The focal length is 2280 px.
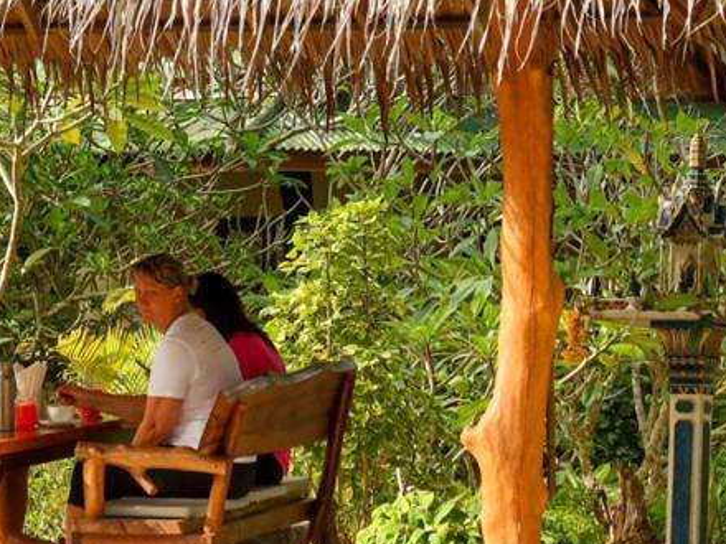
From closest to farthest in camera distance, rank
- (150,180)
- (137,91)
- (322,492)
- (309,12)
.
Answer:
(309,12), (322,492), (137,91), (150,180)

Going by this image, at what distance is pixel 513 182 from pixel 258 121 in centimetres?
609

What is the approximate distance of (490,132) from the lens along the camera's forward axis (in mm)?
12815

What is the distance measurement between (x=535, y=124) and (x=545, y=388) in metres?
0.78

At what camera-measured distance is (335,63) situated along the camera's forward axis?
8520 millimetres

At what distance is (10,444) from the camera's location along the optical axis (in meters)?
7.67

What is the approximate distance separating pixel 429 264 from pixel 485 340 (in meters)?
0.42

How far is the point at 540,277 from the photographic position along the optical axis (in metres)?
6.71

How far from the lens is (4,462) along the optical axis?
8.02m

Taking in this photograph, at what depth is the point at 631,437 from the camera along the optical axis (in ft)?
45.8

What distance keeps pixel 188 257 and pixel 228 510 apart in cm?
506

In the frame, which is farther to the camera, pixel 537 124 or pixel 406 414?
pixel 406 414

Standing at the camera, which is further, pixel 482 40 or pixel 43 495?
pixel 43 495

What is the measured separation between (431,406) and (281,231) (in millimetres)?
3437

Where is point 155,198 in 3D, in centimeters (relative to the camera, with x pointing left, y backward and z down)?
(115, -1261, -41)

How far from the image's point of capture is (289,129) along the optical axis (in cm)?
1325

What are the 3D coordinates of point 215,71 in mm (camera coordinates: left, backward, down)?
(527, -8127, -717)

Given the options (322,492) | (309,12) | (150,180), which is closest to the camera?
(309,12)

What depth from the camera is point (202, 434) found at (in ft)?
24.7

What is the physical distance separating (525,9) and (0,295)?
5646 mm

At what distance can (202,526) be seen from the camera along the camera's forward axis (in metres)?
7.44

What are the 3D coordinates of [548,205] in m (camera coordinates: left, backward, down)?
(-0.54, -6.79, -0.20)

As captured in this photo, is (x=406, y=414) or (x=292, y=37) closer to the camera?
(x=292, y=37)
